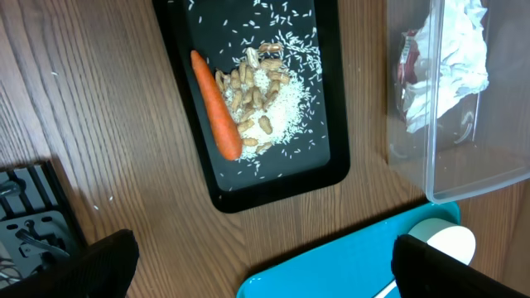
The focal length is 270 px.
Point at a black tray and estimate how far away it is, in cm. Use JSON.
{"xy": [315, 169], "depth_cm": 39.3}
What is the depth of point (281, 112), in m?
0.346
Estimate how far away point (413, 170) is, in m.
0.356
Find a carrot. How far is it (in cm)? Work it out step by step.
Pixel: (227, 137)
Opposite edges: (196, 50), (235, 159)
Apparent size = √((235 − 196)² + (159 − 50)²) = 116 px
Physical size ≈ 13.4 cm
Depth = focal length × physical size ÷ apparent size = 270 × 13.4 ÷ 116 = 31.2 cm
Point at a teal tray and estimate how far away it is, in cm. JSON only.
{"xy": [343, 269], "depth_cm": 47.0}
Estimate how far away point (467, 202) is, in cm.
48.8
